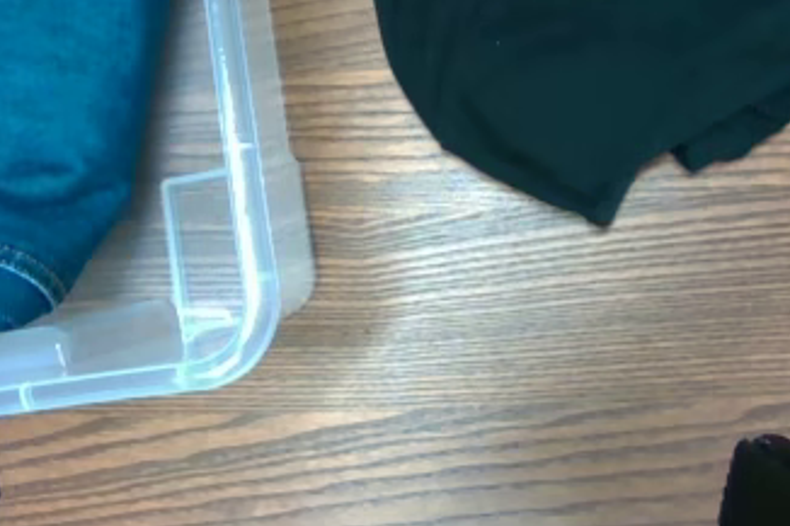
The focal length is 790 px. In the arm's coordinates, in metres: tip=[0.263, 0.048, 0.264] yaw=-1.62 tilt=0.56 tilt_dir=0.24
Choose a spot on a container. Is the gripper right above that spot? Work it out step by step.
Container: pixel (199, 275)
Spot straight below the gripper: (463, 326)
Gap right in the picture ≈ -0.128 m
Gap up in the picture ≈ 0.022 m
Picture right, in the arm's axes = (cos(yaw), sin(yaw)) = (cos(-1.62), sin(-1.62)) = (-0.049, -0.999)
Picture up, in the arm's axes = (-sin(yaw), cos(yaw)) = (0.999, -0.049)
Move = gap right * picture right + gap up * picture up = -0.128 * (-0.049, -0.999) + 0.022 * (0.999, -0.049) = (0.028, 0.127) m
Target = tip + move = (0.263, 0.048) + (0.028, 0.127) = (0.291, 0.175) m
Distance to move = sqrt(0.028^2 + 0.127^2) = 0.130 m
Lined up (within 0.02 m)? 0.130 >= 0.02, so no
